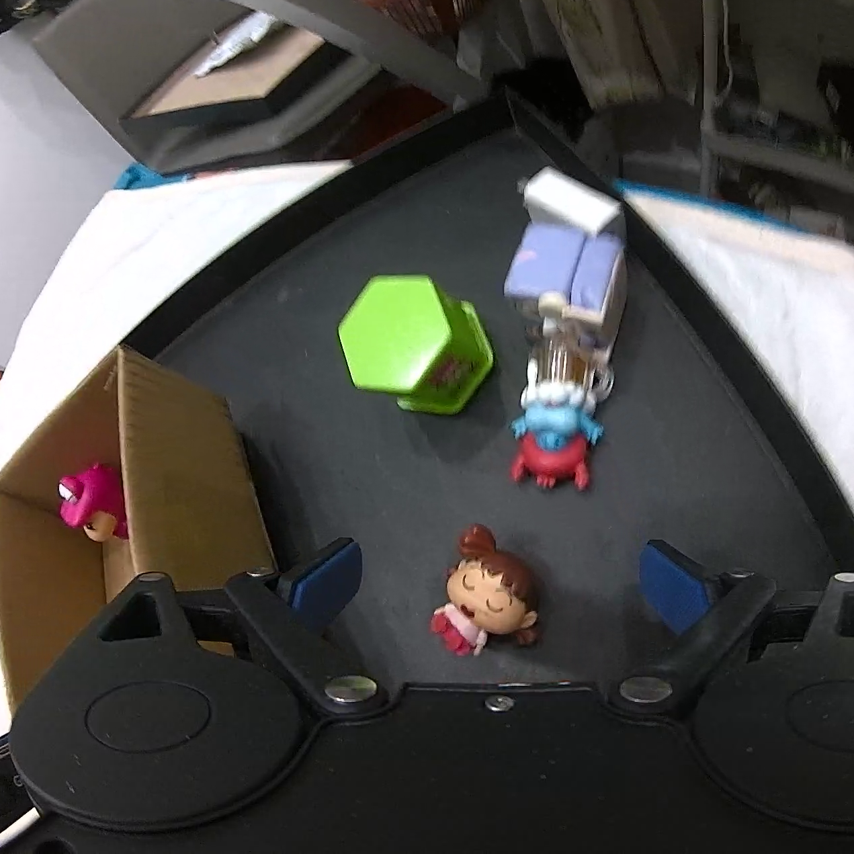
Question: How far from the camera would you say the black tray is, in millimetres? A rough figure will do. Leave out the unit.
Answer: 177

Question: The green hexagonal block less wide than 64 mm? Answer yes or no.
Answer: yes

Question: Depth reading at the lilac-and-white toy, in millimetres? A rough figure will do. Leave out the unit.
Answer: 187

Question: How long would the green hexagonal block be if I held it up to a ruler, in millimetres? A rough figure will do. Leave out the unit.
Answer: 65

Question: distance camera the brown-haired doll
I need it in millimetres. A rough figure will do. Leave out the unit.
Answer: 165

